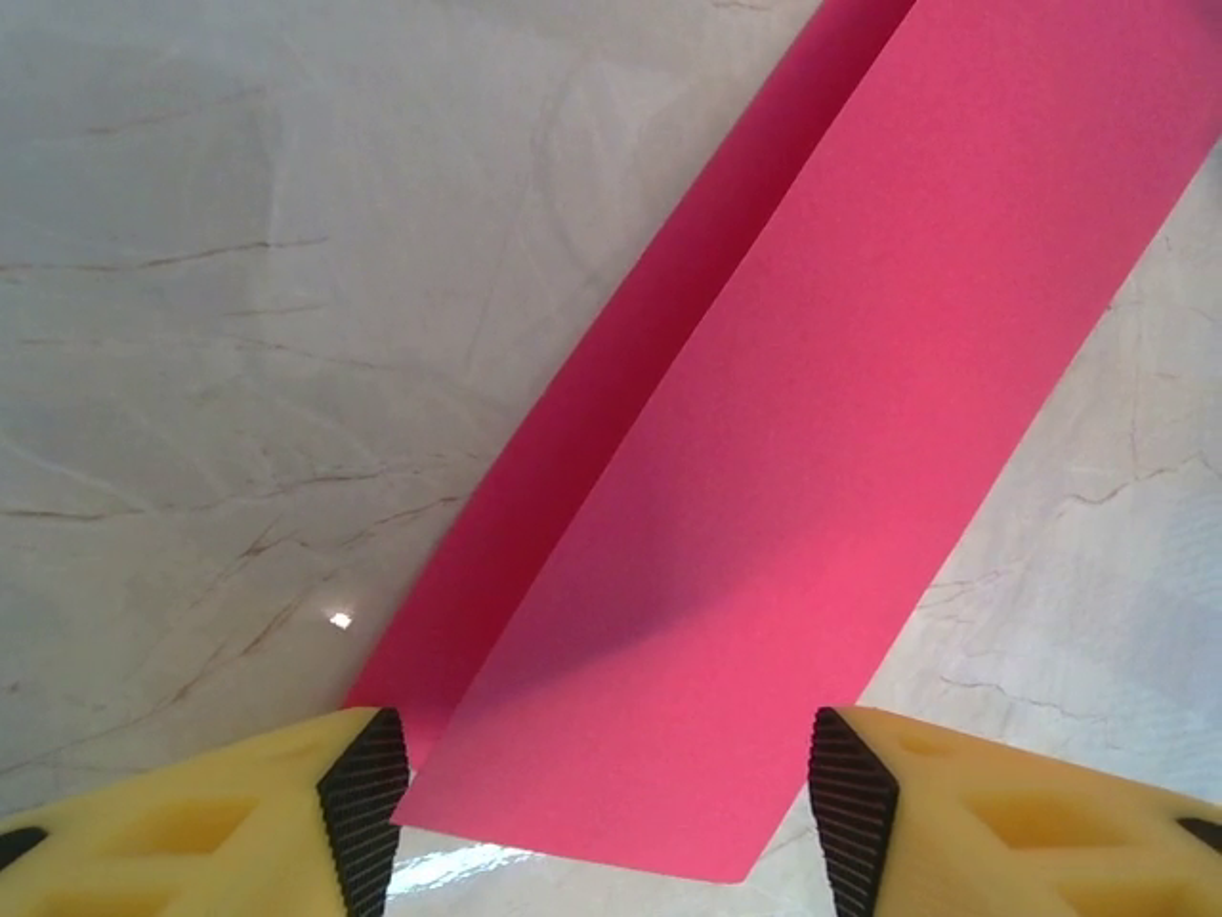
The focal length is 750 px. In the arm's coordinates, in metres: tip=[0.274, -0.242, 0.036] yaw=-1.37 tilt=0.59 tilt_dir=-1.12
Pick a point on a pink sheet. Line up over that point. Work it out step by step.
Pink sheet: at (728, 587)
Spot straight below the gripper: (546, 684)
Error right in the picture ≈ 0.031 m
Error up in the picture ≈ 0.007 m
Picture right, in the arm's axes = (cos(yaw), sin(yaw)) = (cos(-1.37), sin(-1.37)) = (0.199, -0.980)
Picture up, in the arm's axes = (-sin(yaw), cos(yaw)) = (0.980, 0.199)
Move = error right · picture right + error up · picture up = 0.031 · (0.199, -0.980) + 0.007 · (0.980, 0.199) = (0.013, -0.029) m
New position = tip + move = (0.274, -0.242) + (0.013, -0.029) = (0.287, -0.271) m
Distance to move = √(0.013² + (-0.029)²) = 0.032 m
Lined up before the move (within 0.02 m)? 0.032 ≥ 0.02, so no
